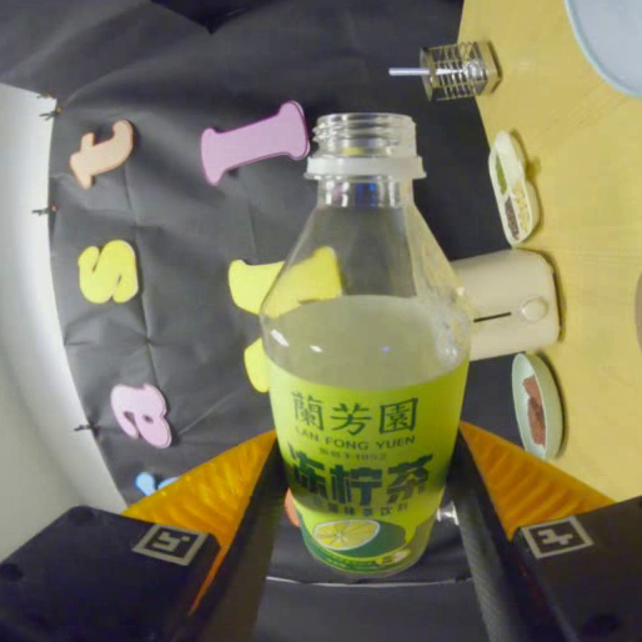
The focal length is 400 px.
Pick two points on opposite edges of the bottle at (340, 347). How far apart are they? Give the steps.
Real size ≈ 5.3 cm
Edge pixels: (267, 357), (469, 330)
Apparent size = √((469 − 267)² + (357 − 330)²) = 204 px
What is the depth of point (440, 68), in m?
0.543
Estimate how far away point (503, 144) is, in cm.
60.5
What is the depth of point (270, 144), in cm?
89.1
